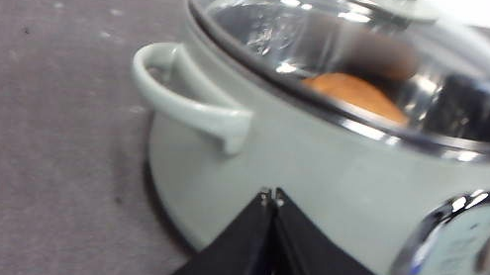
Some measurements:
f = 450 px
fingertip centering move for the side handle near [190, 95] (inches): left: 1.6 / up: 0.0
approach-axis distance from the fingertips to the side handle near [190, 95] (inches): 3.9
